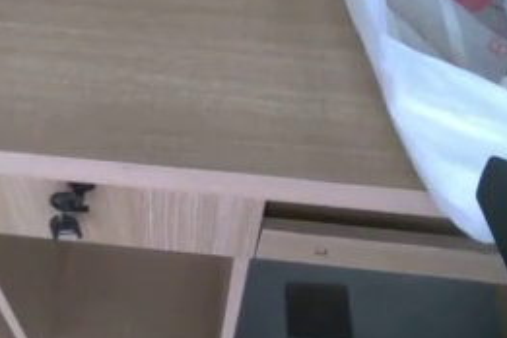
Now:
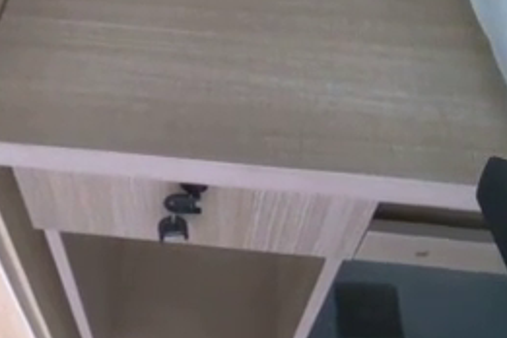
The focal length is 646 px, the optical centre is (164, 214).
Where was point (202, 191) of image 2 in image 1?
[89, 189]
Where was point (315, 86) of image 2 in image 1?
[201, 85]
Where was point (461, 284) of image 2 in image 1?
[411, 284]
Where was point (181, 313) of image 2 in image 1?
[124, 313]
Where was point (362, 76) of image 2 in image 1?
[249, 75]
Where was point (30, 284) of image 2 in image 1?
out of view
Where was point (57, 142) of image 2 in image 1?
out of view
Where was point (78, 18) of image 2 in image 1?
out of view
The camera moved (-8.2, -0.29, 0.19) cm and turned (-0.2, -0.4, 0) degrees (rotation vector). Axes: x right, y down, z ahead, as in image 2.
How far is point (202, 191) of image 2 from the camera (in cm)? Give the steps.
Match in image 1: (89, 189)
Lens distortion: small
With the camera's turn undone = (89, 189) rotated by (0.2, 0.4, 0) degrees = (94, 187)
Parallax in x = 94 - 202 = -108 px
Pixels from centre = 94 - 164 = -70 px
Depth = (focal length × move right - pixels from centre × move ahead) / parallax = (646 × (-8.2) - (-70) × 0.19) / (-108) = (-5297.2 - (-13.3)) / (-108) = -5283.9 / (-108) = 48.9 cm
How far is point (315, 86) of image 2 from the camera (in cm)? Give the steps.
Match in image 1: (201, 85)
Lens distortion: small
With the camera's turn undone = (201, 85) rotated by (0.2, 0.4, 0) degrees = (206, 83)
Parallax in x = 206 - 315 = -109 px
Pixels from centre = 206 - 164 = 42 px
Depth = (focal length × move right - pixels from centre × move ahead) / parallax = (646 × (-8.2) - 42 × 0.19) / (-109) = (-5297.2 - 7.98) / (-109) = -5305.18 / (-109) = 48.7 cm
